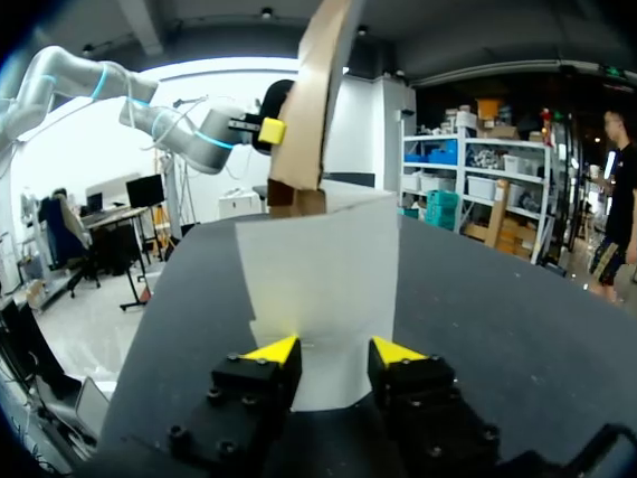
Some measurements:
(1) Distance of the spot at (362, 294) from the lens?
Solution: I'd estimate 0.11 meters.
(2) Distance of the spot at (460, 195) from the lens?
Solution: I'd estimate 2.48 meters.
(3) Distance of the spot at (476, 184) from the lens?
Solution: I'd estimate 2.24 meters.
